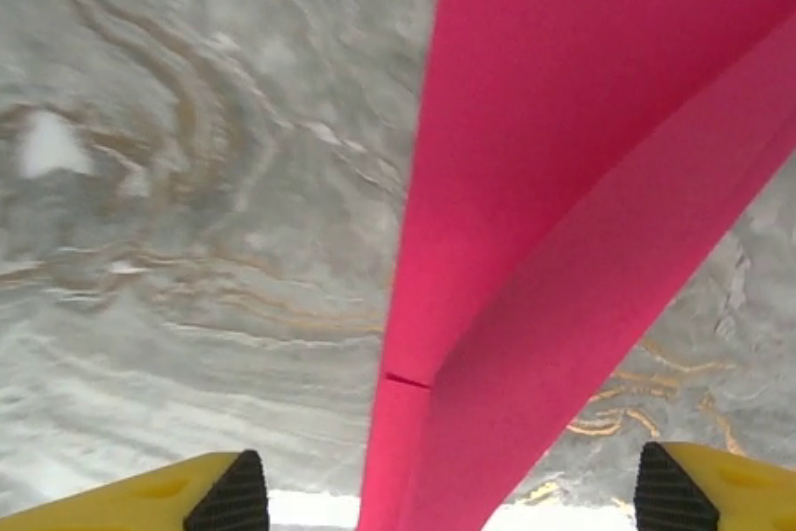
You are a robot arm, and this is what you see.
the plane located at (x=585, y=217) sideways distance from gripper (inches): right 1.2
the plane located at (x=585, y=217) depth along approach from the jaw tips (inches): 2.6
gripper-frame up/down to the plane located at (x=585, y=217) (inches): up 0.3
